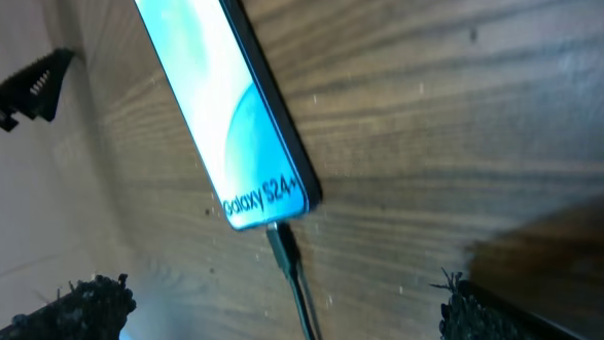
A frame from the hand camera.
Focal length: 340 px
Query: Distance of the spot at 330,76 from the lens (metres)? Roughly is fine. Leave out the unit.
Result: 0.12
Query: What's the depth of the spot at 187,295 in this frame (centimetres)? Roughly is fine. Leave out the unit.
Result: 31
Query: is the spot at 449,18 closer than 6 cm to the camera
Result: no
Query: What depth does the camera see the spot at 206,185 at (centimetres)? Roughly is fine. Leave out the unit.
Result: 21
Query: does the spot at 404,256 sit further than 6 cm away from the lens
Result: yes
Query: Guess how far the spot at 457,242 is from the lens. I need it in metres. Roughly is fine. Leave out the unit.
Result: 0.10
